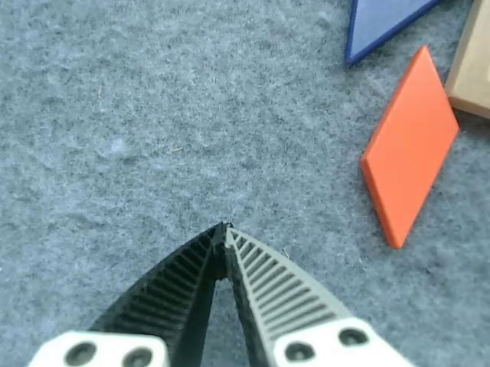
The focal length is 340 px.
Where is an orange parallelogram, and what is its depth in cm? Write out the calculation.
Pixel: (407, 149)
Edge pixels: (376, 130), (441, 162)
Apparent span = √((441 - 376)² + (162 - 130)²) = 72 px
Actual span ≈ 2.5 cm
Depth = focal length × actual span / apparent span = 340 × 2.5 / 72 = 11.8 cm
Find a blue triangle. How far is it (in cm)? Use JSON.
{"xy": [377, 19], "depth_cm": 12.8}
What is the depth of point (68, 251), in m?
0.14
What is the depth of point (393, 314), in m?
0.13
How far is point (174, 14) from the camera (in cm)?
14.2
